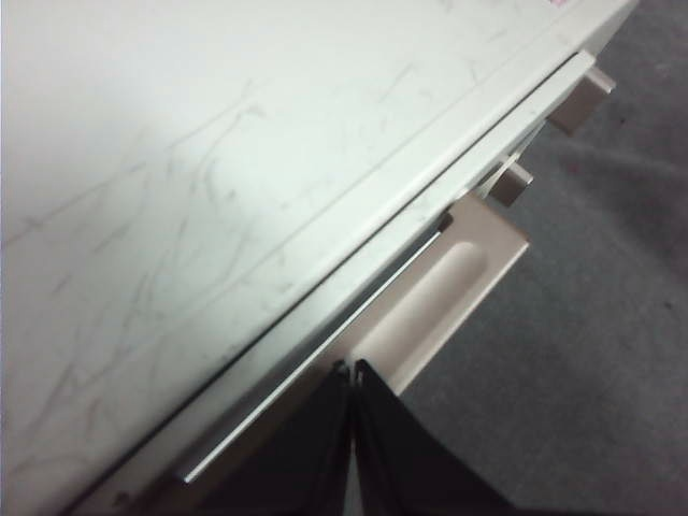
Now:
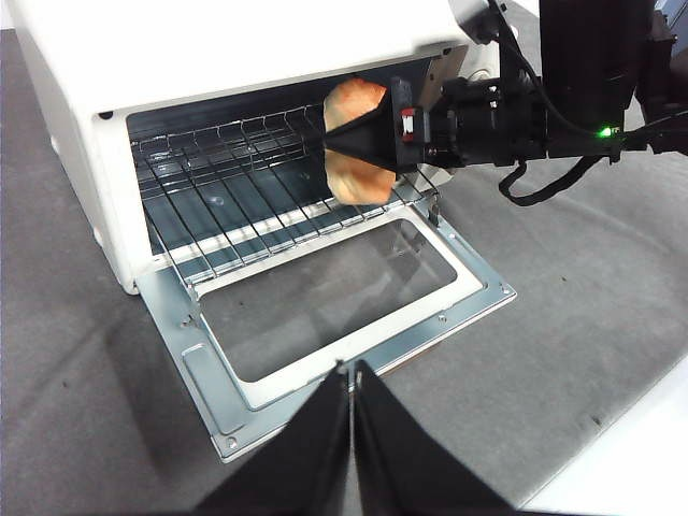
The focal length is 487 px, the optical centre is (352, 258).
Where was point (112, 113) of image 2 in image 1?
out of view
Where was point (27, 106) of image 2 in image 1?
out of view
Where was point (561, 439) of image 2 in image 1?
out of view
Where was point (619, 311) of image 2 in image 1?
out of view
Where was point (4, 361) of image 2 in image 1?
out of view
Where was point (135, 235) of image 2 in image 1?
out of view
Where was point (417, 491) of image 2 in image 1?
on the gripper
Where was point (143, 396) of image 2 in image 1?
out of view
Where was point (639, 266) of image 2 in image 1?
out of view
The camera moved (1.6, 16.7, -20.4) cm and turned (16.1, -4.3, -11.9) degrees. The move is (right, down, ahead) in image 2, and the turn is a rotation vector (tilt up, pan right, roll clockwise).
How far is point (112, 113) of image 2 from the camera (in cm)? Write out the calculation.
Match in image 1: out of view, so can't triangulate
Depth ~ 26.2 cm
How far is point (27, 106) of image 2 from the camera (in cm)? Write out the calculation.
Match in image 1: out of view, so can't triangulate
Depth ~ 53.5 cm
